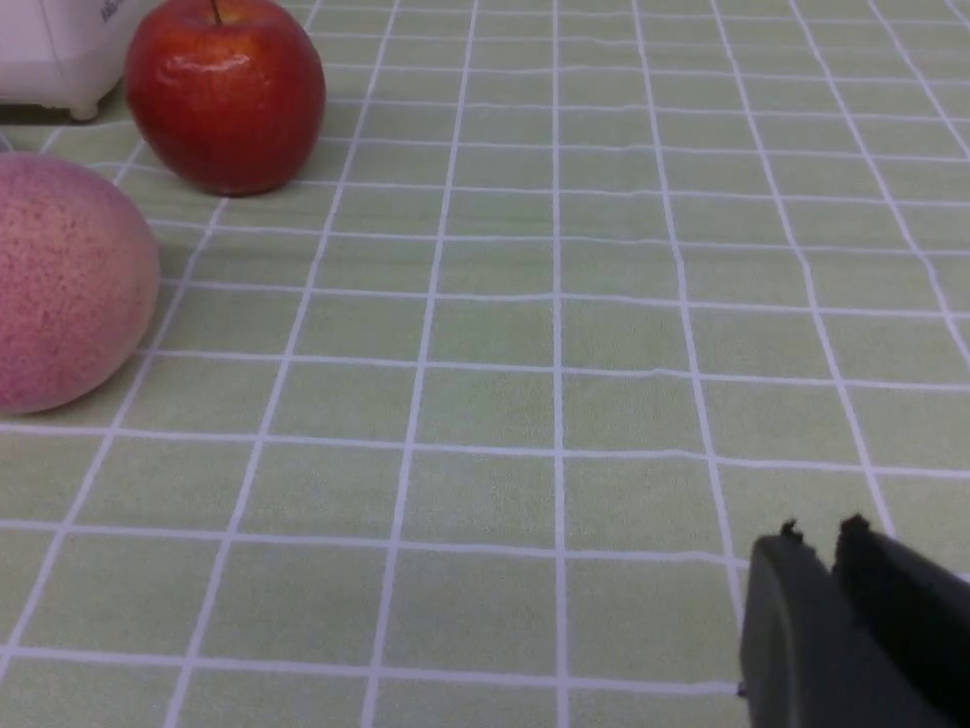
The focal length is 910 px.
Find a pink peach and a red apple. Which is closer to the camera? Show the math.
Pink peach: pixel (25, 251), depth ≈ 26.2 cm
Red apple: pixel (223, 77), depth ≈ 35.1 cm
Depths: 26.2 < 35.1
Closer: pink peach
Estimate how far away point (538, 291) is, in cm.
35.1
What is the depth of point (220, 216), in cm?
38.9
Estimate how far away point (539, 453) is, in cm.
29.0
